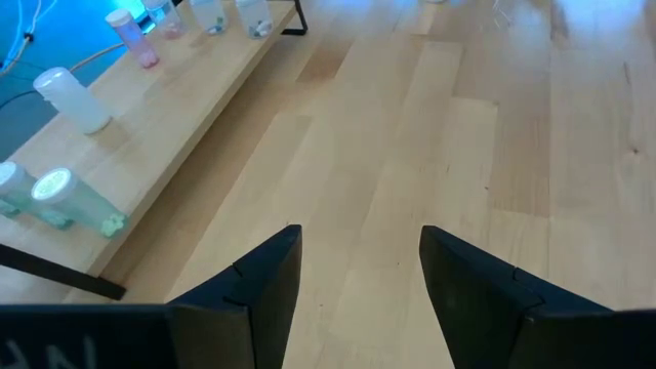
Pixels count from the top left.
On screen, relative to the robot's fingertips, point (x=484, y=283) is lower.
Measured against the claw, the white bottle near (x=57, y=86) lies left.
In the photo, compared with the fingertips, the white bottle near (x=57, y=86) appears higher.
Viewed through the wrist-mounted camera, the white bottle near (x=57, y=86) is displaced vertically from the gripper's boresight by 1.5 in up.
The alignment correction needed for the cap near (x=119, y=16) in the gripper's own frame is 9.6 in left and 4.3 in up.
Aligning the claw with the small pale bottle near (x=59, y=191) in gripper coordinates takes 7.6 in left and 0.9 in down.
